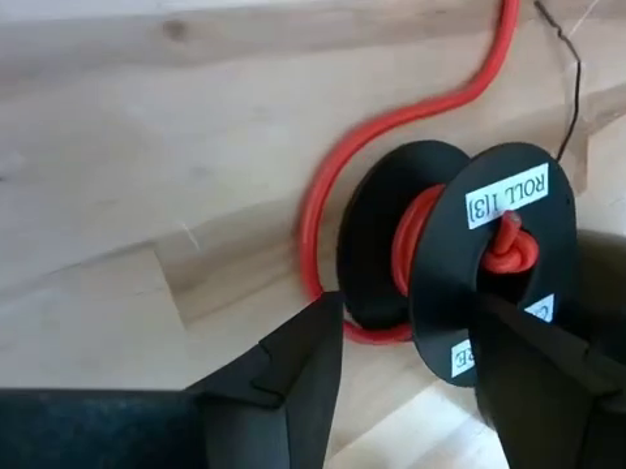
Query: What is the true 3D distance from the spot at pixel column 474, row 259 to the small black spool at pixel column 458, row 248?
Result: My estimate is 0.6 cm.
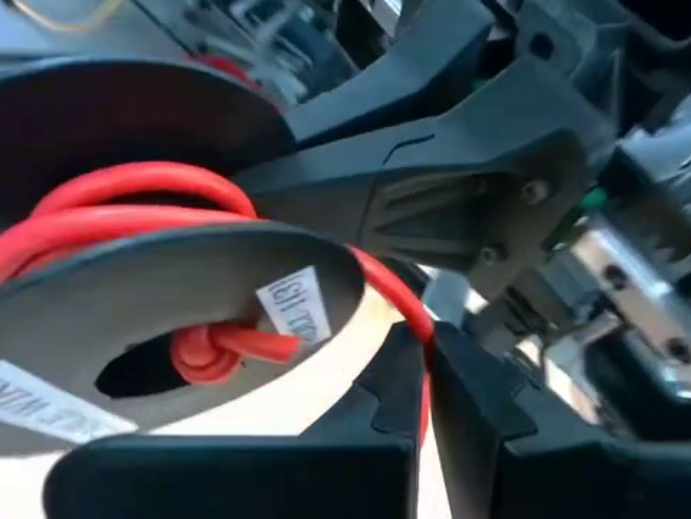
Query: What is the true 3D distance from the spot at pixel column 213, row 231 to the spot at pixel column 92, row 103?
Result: My estimate is 3.1 cm.
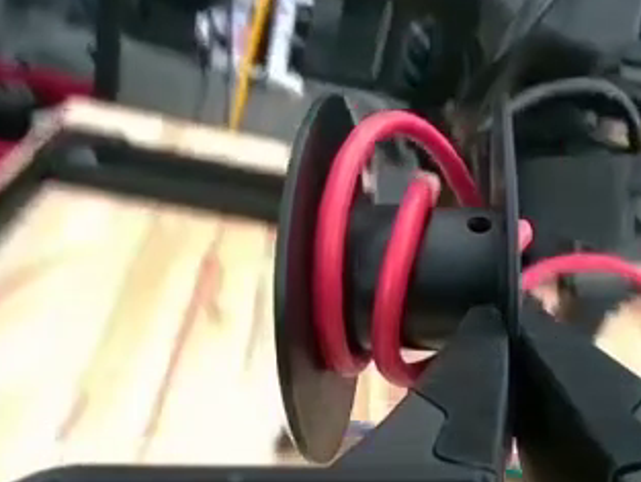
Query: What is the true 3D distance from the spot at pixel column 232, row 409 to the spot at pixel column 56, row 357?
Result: My estimate is 11.0 cm.
